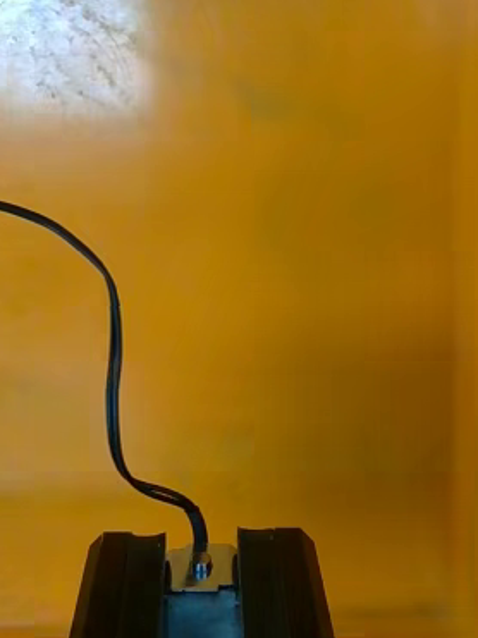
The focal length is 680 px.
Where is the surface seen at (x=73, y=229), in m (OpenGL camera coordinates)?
(-0.047, 0.025, -0.188)

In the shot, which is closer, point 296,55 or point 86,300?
point 296,55

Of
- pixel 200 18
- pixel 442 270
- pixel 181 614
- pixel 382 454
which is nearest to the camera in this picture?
pixel 181 614

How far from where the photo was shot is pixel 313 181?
0.184 meters

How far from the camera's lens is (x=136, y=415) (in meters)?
0.209

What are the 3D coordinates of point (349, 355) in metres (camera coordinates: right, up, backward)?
(0.032, -0.010, -0.203)

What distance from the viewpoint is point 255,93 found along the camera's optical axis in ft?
0.574

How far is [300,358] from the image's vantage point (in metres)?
0.203

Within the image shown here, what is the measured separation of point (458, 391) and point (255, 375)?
6.0 centimetres

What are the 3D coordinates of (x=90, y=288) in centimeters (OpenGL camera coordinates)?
(-4.3, 0.9, -19.4)

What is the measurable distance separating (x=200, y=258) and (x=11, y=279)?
0.181ft

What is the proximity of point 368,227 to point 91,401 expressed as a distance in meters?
0.097

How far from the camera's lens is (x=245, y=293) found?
0.195 metres

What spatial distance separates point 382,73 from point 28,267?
4.41 inches

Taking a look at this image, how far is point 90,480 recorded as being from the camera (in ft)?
0.713

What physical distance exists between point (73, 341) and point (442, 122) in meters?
0.121

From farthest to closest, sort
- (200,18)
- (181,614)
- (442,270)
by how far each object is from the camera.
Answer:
(442,270), (200,18), (181,614)

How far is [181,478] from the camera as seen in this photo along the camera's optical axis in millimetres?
217

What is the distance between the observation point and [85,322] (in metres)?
0.198

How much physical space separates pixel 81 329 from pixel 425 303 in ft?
0.328

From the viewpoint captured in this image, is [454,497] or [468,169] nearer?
[468,169]

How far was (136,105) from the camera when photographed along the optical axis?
0.576ft

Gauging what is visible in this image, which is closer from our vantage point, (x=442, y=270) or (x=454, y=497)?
(x=442, y=270)
